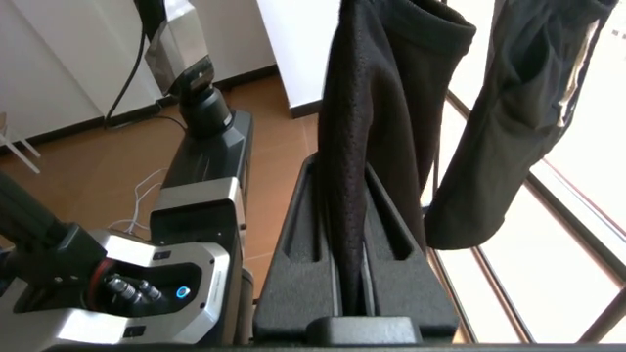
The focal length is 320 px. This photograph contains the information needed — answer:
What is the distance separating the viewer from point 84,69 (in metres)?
2.473

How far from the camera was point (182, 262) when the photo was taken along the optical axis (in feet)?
1.402

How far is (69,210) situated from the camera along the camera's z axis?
2.057 m

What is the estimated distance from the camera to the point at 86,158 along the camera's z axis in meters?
2.542

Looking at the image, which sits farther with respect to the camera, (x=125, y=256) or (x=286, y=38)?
(x=286, y=38)

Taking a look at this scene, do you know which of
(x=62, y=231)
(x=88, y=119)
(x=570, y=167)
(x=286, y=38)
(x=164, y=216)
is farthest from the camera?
(x=88, y=119)

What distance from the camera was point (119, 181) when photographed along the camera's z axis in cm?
216.9

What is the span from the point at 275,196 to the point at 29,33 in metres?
2.358

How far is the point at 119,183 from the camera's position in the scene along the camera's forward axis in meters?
2.148

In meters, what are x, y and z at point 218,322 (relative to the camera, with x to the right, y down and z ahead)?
(-0.112, 0.174, 0.376)

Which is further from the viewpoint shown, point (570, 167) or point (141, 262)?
point (570, 167)

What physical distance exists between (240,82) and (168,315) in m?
2.537

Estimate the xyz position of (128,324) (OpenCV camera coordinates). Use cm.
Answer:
(-21.9, 17.6, 37.2)

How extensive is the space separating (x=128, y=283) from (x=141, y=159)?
217.6cm

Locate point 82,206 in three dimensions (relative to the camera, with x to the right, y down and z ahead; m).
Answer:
(-1.516, 0.196, 2.055)

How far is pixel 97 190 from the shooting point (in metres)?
2.158

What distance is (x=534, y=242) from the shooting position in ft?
3.909

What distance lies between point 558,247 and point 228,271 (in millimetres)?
1265

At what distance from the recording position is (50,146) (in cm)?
291.1

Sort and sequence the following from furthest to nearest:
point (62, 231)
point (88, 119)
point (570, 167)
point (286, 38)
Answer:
point (88, 119), point (286, 38), point (570, 167), point (62, 231)

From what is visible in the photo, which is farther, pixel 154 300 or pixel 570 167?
pixel 570 167

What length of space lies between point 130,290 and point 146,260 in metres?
0.045

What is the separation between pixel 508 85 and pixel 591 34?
16.4 cm
